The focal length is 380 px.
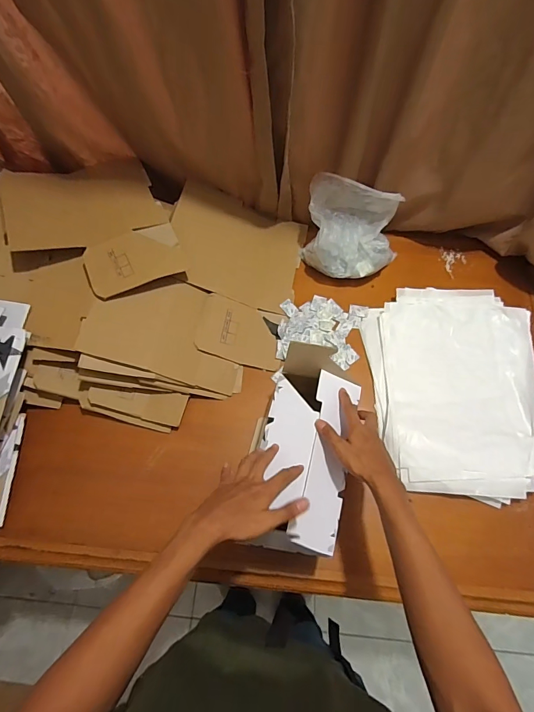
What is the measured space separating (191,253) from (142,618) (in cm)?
64.1

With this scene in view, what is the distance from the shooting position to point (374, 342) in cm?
81.0

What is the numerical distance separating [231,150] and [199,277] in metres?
0.273

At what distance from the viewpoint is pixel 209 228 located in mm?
846

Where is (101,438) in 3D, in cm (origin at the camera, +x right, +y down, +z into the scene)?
(-32.7, 16.3, 74.9)

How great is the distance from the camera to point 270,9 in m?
0.512

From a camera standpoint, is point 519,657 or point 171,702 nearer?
point 171,702

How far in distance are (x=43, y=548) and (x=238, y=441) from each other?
0.397 meters

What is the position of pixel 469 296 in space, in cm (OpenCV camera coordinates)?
(44.6, -13.1, 83.6)

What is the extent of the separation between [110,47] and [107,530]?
84.6 centimetres

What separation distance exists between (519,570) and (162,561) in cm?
61.8

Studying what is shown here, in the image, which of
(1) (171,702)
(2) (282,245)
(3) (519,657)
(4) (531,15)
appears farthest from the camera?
(3) (519,657)

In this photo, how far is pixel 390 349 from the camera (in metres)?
0.788

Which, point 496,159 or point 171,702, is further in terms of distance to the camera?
point 496,159

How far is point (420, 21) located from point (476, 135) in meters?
0.237

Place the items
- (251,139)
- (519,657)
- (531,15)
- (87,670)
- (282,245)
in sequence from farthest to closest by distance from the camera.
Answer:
(519,657) → (282,245) → (251,139) → (531,15) → (87,670)

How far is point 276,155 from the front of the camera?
735mm

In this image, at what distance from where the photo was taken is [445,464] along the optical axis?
0.691 meters

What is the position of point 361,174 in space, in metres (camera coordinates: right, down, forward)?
(0.198, -0.380, 0.793)

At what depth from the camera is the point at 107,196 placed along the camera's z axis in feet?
2.812

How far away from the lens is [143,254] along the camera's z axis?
77.2cm

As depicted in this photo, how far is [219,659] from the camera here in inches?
14.94
